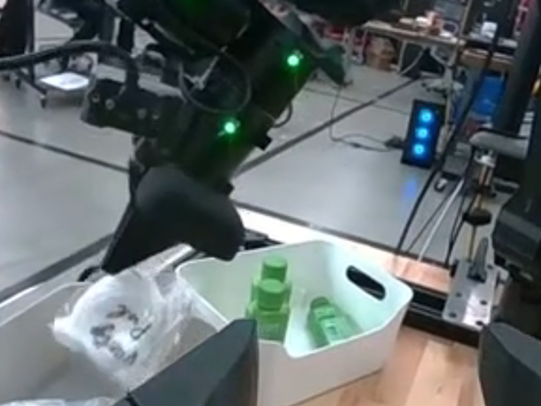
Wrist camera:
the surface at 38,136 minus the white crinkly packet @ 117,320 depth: 3.15 metres
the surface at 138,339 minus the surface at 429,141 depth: -3.59 metres
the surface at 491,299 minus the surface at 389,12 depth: 0.29 metres
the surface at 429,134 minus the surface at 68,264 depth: 1.67 metres
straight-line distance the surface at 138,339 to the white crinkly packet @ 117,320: 0.02 metres
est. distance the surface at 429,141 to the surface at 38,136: 2.42 metres
